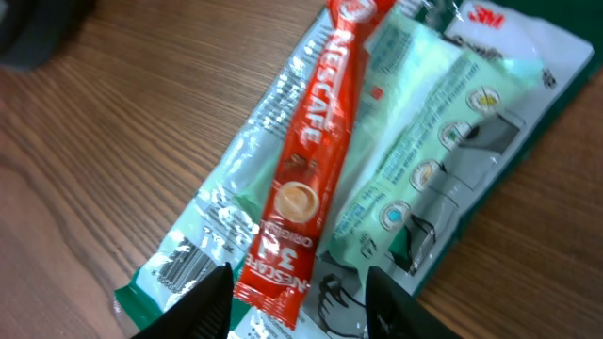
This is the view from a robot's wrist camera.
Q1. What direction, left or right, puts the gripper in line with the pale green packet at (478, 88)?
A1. It's right for the pale green packet at (478, 88).

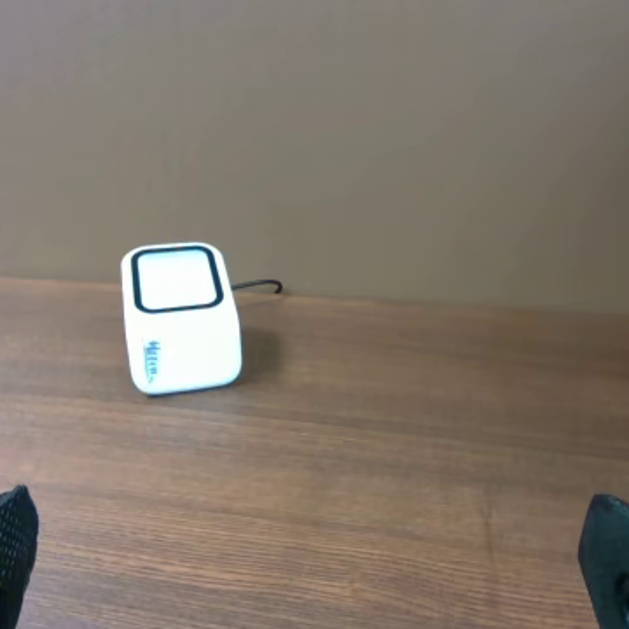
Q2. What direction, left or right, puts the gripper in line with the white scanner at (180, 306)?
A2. It's left for the white scanner at (180, 306).

